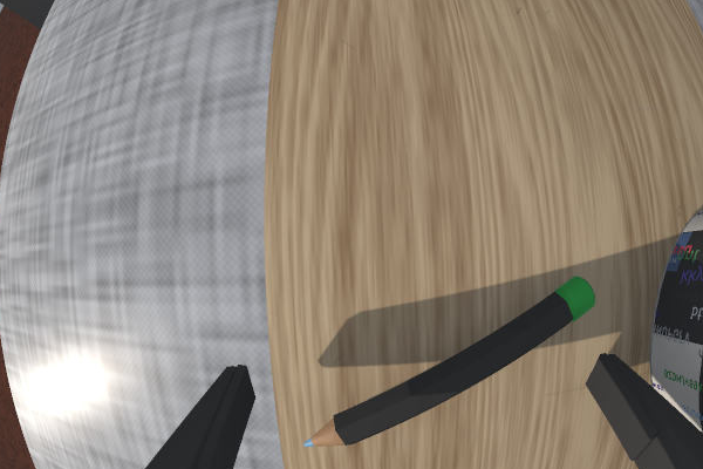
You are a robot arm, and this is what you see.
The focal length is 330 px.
Measured from the fingertips, the pencil is 0.7 cm away.
The arm brings its fingertips to the spot at pixel (35, 283) by translating the gripper 17.3 cm to the left, 0.6 cm up and 2.9 cm forward.
Lining my fingers up with the spot at pixel (377, 380) takes a sideways move of 1.5 cm to the left.
